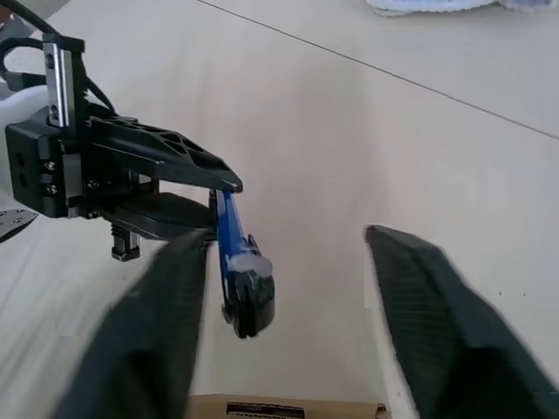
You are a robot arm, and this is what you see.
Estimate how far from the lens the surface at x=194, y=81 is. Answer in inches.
13.4 inches
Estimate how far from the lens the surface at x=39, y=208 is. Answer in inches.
5.6 inches
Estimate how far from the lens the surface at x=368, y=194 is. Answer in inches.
8.9 inches
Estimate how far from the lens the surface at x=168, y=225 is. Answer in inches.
5.5 inches
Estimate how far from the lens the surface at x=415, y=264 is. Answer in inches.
2.9 inches
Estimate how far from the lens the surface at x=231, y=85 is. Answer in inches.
12.6 inches
